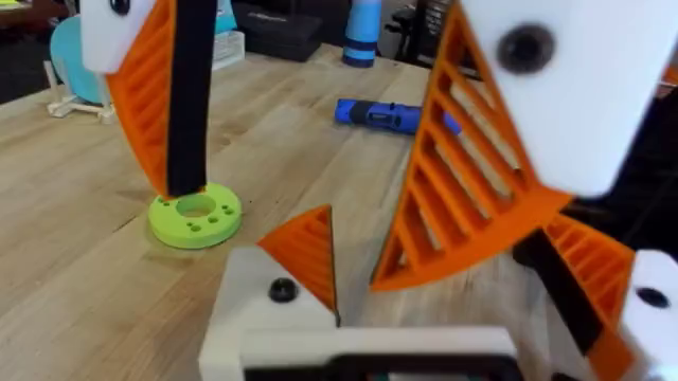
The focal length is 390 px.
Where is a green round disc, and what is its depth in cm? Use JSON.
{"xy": [194, 220], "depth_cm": 37.4}
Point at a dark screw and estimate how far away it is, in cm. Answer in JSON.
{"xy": [283, 291], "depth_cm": 10.3}
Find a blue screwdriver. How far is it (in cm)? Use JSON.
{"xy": [394, 116], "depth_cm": 60.2}
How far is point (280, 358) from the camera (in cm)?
8.5
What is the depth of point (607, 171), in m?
0.094
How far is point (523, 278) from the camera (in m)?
0.397
